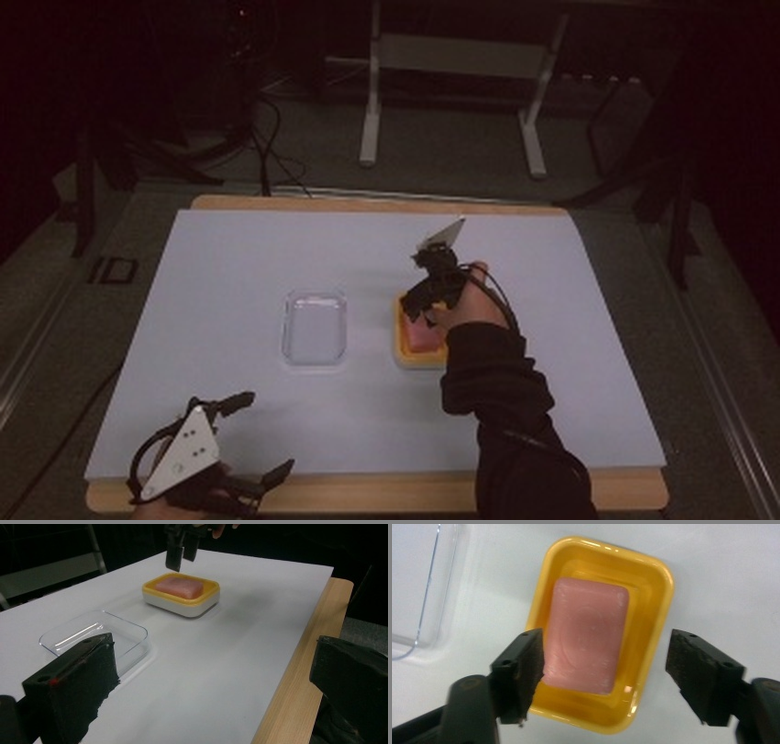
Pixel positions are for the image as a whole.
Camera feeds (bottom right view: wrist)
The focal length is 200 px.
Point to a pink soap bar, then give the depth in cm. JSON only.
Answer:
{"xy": [586, 634], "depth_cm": 13.3}

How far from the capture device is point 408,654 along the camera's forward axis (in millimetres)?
182

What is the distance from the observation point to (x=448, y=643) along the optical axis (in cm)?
18.0

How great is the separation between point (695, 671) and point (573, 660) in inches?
2.99

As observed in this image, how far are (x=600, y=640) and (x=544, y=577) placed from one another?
0.193 feet

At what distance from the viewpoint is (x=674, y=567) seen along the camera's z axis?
0.168m

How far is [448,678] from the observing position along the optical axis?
183mm

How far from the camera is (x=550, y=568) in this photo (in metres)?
0.139

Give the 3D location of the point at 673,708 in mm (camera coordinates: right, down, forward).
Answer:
(79, 67, 178)

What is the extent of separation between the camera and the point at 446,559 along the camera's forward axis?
0.174m

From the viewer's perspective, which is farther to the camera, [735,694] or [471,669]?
[471,669]

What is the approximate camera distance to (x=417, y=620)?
179 millimetres

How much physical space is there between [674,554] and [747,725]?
14.4cm

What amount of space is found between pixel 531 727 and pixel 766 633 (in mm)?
224

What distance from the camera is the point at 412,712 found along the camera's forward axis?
0.612ft

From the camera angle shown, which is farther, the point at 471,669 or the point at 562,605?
the point at 471,669

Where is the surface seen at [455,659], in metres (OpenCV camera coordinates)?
(-0.119, 0.023, 0.181)

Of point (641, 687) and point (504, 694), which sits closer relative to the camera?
point (504, 694)

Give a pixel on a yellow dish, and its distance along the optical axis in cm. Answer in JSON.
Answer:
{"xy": [647, 634], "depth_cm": 14.3}
